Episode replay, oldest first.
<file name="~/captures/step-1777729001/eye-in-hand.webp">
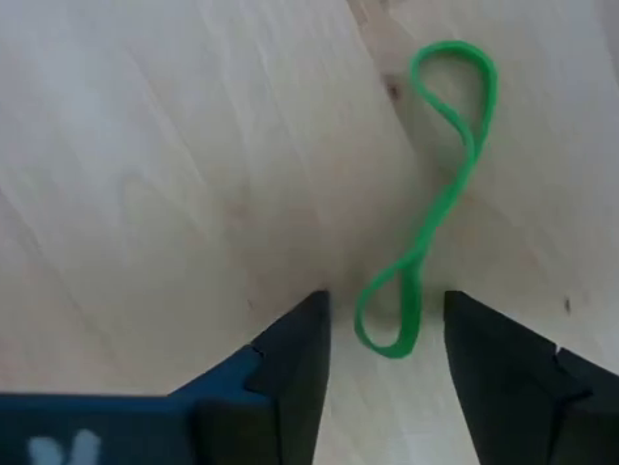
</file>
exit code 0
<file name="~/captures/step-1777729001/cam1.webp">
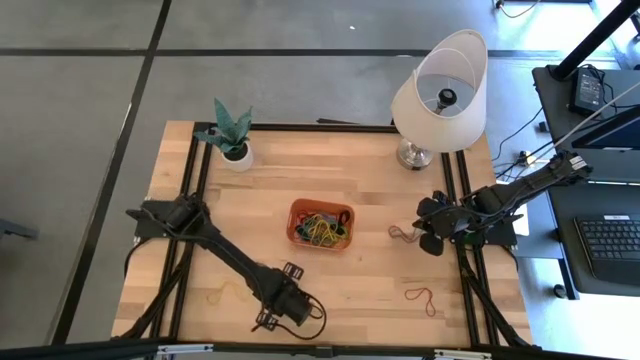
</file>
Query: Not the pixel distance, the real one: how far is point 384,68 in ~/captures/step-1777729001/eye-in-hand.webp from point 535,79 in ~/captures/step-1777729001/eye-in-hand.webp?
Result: They're about 3.2 centimetres apart.
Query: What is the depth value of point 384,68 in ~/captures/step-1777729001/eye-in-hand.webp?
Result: Roughly 9.0 centimetres.
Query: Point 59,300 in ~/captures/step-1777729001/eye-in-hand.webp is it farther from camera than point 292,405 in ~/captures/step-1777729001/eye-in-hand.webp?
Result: Yes.
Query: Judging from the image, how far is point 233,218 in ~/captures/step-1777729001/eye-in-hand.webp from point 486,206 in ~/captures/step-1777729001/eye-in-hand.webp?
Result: Estimated: 5.8 centimetres.
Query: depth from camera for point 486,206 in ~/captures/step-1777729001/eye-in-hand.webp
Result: Point 486,206 in ~/captures/step-1777729001/eye-in-hand.webp sits about 9.5 centimetres away.
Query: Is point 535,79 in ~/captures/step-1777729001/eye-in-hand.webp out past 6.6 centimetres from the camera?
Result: Yes.
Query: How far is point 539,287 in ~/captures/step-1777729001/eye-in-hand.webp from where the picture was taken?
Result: Looks like 9.8 centimetres.
